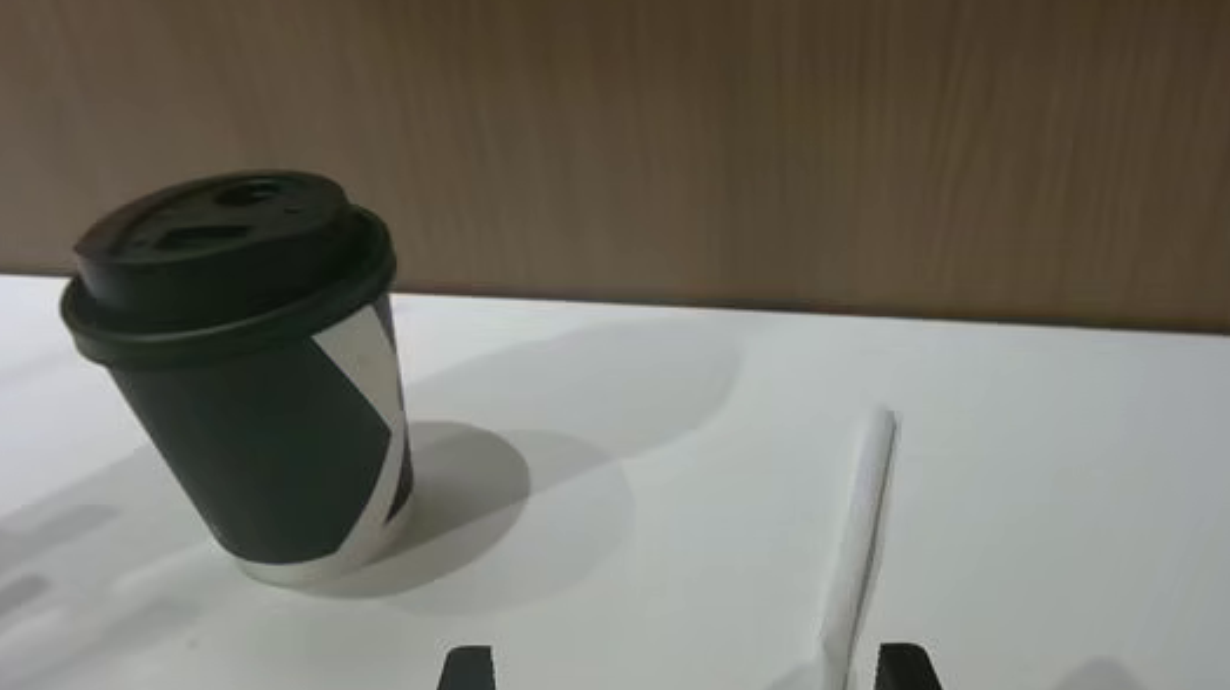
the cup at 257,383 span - 12.1 centimetres.
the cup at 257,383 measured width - 7.3 centimetres.
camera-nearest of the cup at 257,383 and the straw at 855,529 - The cup.
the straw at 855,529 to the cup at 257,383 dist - 18.3 centimetres.
